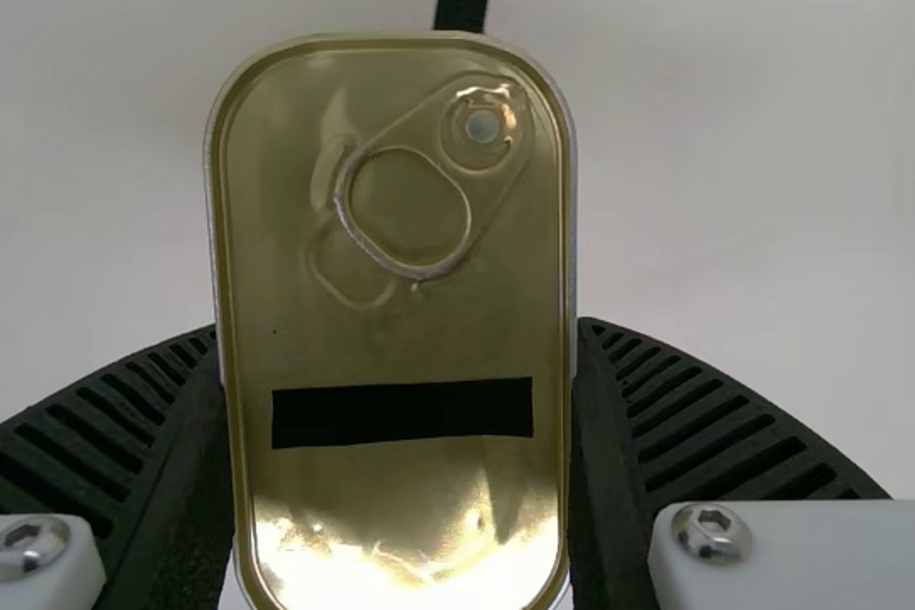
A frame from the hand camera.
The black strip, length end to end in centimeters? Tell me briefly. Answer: It's 4.1 centimetres long.
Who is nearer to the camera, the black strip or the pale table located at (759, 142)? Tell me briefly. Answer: The black strip is nearer the lens.
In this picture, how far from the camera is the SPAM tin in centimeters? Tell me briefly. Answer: Looks like 10.3 centimetres.
